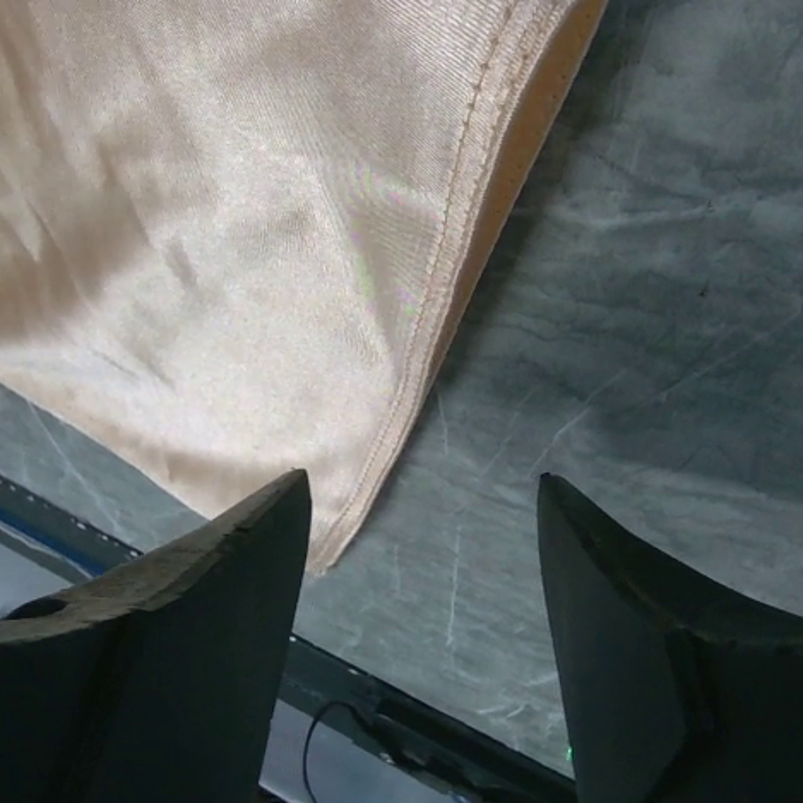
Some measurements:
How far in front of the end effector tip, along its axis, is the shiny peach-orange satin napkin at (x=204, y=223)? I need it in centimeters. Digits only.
6

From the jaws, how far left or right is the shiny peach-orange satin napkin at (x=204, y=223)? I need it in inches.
left by 2

